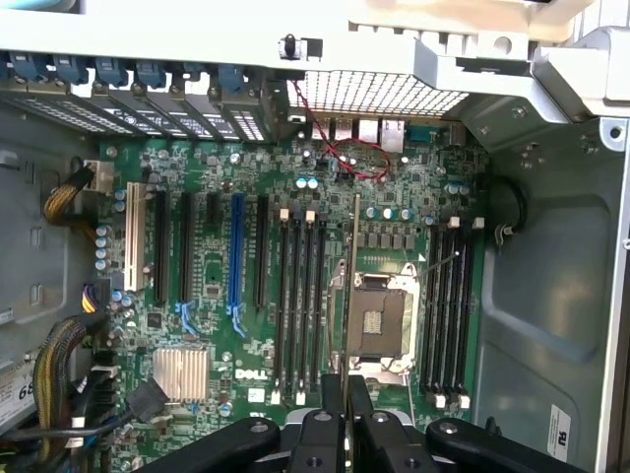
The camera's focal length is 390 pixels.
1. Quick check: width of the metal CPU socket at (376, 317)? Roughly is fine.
Around 5 centimeters
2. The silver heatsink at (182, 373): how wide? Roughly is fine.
Around 4 centimeters
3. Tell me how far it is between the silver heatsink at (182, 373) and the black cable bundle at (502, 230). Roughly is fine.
Around 29 centimeters
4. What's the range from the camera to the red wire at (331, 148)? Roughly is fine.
Around 32 centimeters
